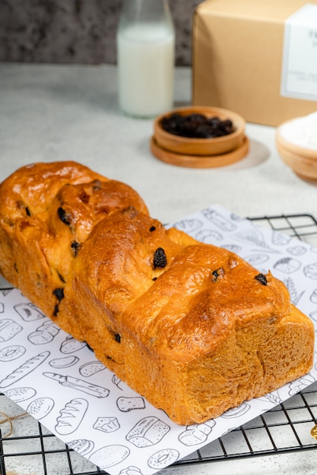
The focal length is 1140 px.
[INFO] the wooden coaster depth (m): 1.21
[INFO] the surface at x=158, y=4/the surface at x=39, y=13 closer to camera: surface at x=158, y=4
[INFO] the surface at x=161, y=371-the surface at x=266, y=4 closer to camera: surface at x=161, y=371
